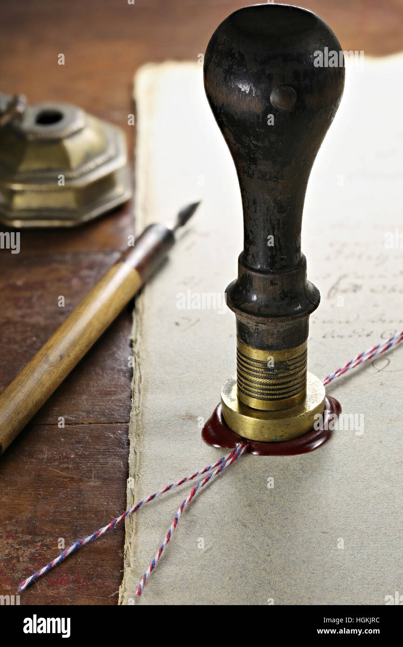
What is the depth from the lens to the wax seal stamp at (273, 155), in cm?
39.4
